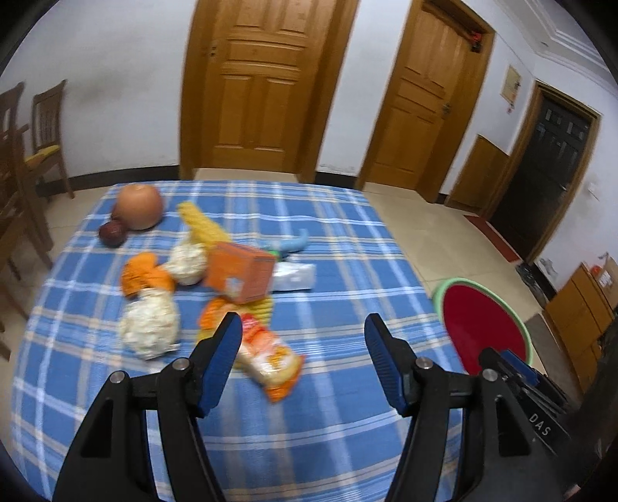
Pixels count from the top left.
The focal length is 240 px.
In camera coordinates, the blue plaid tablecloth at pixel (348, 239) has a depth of 355 millimeters.
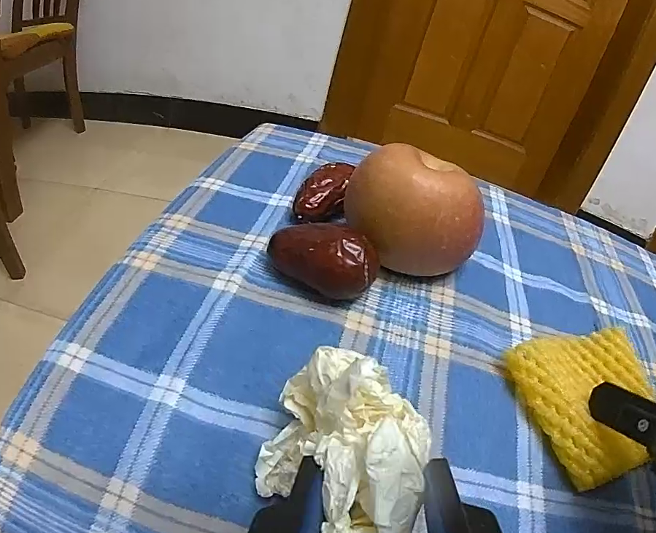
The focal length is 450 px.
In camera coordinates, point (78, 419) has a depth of 144 millimeters.
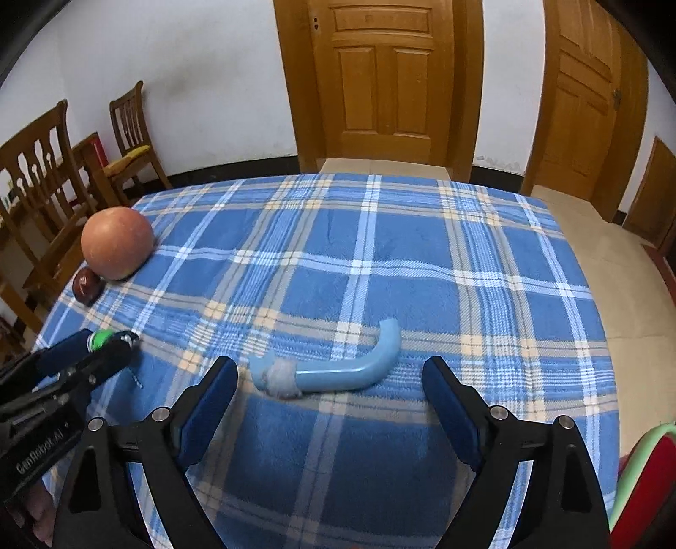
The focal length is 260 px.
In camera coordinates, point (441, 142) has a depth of 1277 millimeters.
